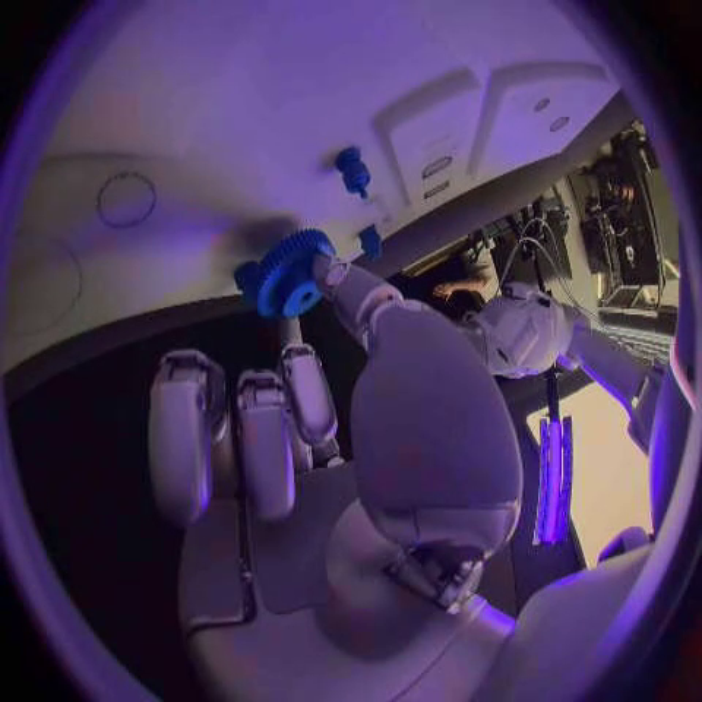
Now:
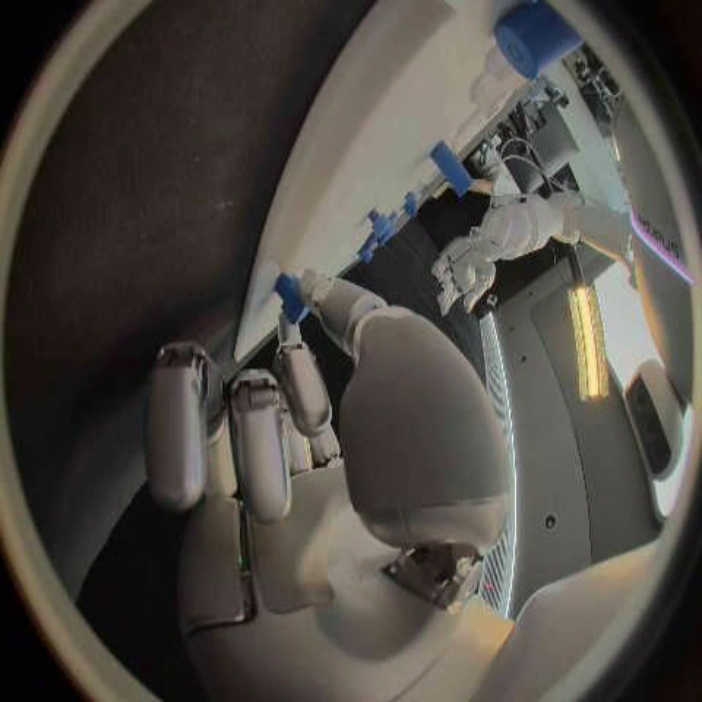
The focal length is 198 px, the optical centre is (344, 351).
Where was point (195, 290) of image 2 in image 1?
moved
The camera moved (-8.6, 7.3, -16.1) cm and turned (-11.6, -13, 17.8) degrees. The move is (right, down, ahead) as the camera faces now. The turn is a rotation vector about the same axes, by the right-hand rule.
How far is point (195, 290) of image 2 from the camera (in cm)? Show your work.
In image 1: it moved, so can't triangulate
Depth ≈ 7.3 cm
